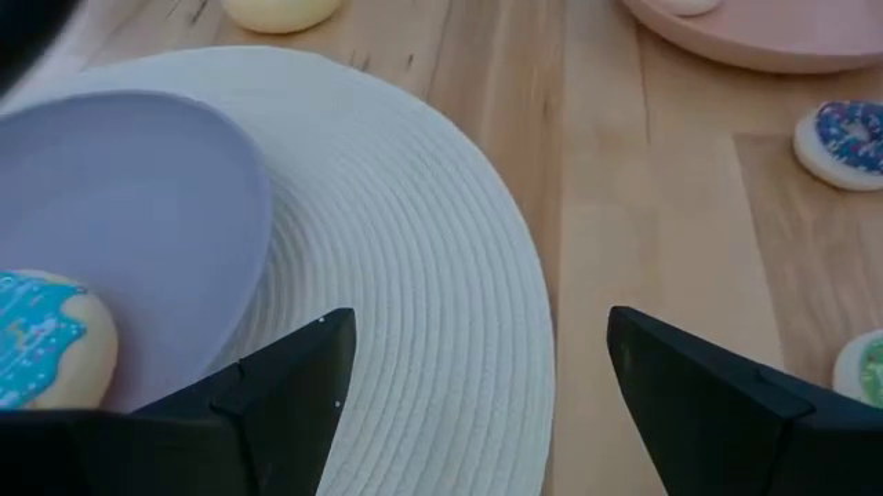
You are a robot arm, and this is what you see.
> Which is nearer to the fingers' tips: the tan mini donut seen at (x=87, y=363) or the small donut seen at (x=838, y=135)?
The closer one is the tan mini donut.
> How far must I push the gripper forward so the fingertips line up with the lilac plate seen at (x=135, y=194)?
Approx. 11.4 cm.
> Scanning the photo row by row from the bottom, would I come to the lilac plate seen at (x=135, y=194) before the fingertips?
No.
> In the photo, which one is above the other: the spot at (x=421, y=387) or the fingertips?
The fingertips appear above the spot at (x=421, y=387) in the photo.
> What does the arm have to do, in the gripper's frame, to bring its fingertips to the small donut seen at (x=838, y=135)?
You'd move 17.1 cm right, 3.6 cm up and 11.4 cm forward.
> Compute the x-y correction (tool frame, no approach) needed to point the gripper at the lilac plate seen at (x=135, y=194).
16.0 cm left and 0.8 cm up, roughly.
